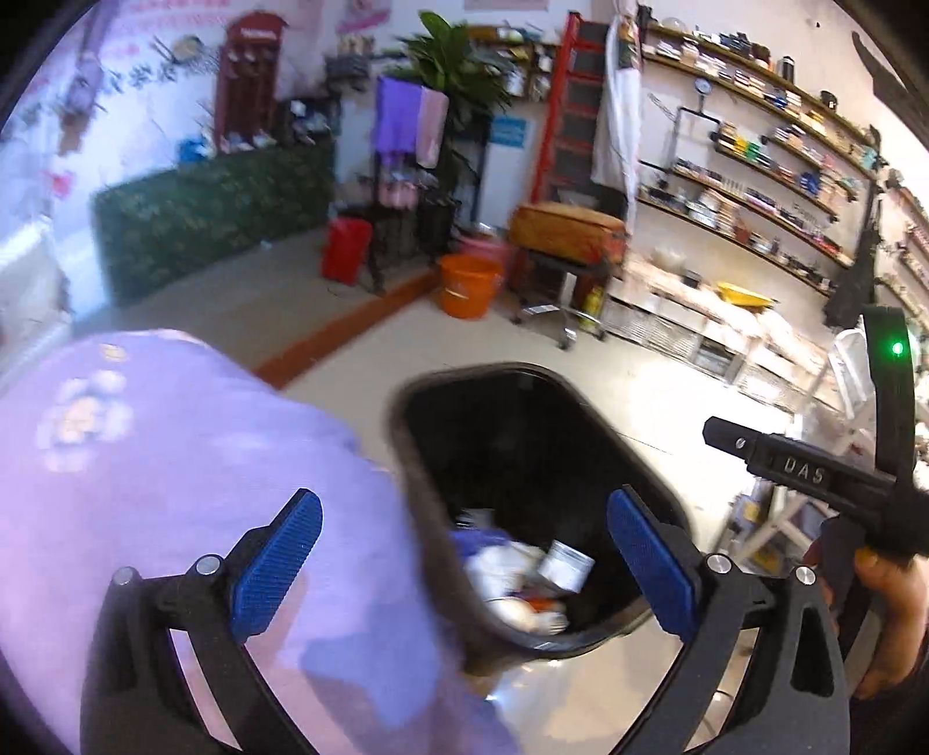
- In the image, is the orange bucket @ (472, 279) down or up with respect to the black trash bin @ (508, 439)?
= up
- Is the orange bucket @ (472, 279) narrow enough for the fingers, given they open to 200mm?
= no
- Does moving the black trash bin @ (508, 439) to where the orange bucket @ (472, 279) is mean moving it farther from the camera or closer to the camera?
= farther
